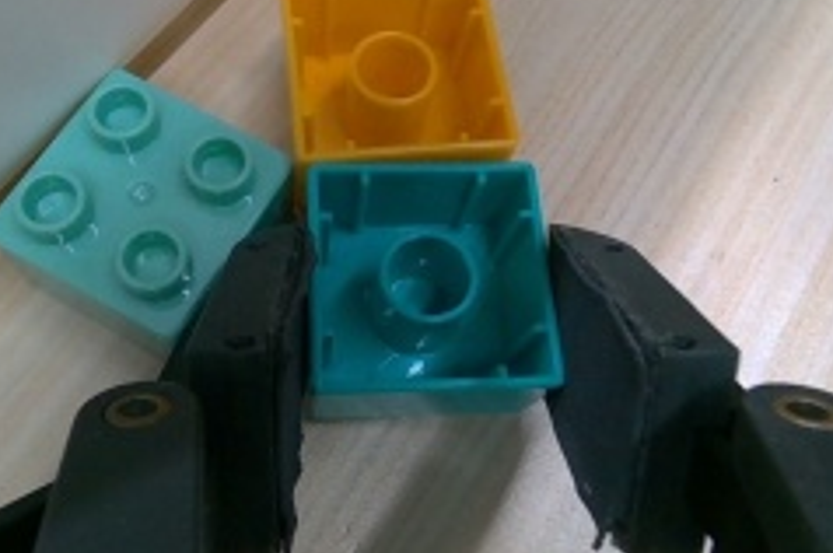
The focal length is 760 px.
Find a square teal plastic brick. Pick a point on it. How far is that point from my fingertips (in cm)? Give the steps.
Where the fingertips would meet: pixel (428, 302), depth ~ 11.4 cm
Square teal plastic brick: pixel (148, 187), depth ~ 10.5 cm
Ahead = object depth - fingertip depth = 10.5 - 11.4 = -0.9 cm
Right of the fingertips ~ -3.9 cm
Down from the fingertips ~ -1.6 cm
Total distance = sqrt(ahead**2 + right**2 + down**2) = sqrt((-0.9)**2 + (-3.9)**2 + (-1.6)**2) = 4.3 cm
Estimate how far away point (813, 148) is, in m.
0.138
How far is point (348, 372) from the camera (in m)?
0.092
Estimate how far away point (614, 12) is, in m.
0.146
